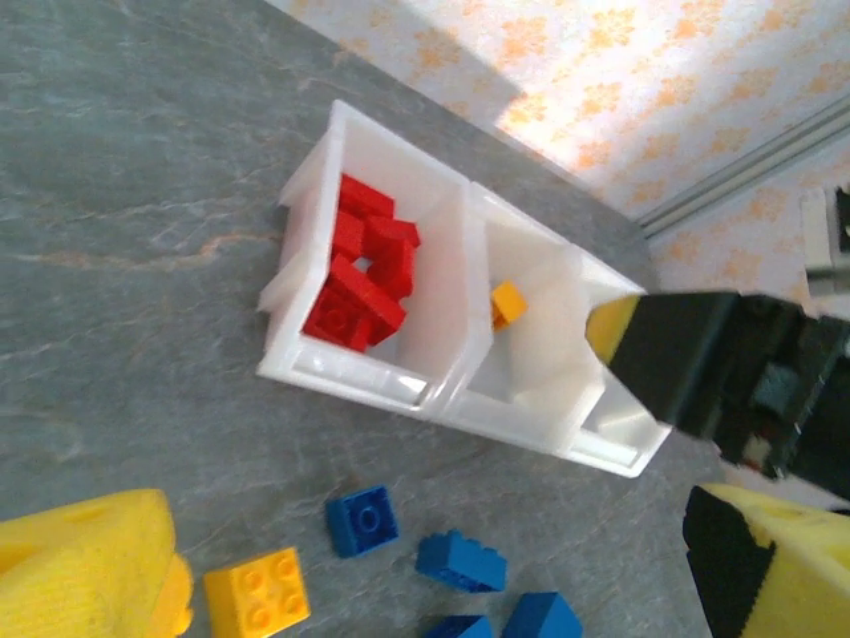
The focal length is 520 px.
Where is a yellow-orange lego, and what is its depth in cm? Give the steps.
Pixel: (255, 597)
Edge pixels: (211, 608), (302, 586)
Size in the image = √((302 - 211)² + (608 - 586)²) = 94 px
True size ≈ 4.4 cm
Depth = focal length · true size / size in the image = 520 · 4.4 / 94 = 24.3 cm
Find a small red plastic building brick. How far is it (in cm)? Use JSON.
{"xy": [347, 245], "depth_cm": 35.7}
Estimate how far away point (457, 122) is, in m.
0.595
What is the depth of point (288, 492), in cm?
29.7
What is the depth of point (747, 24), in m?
0.570
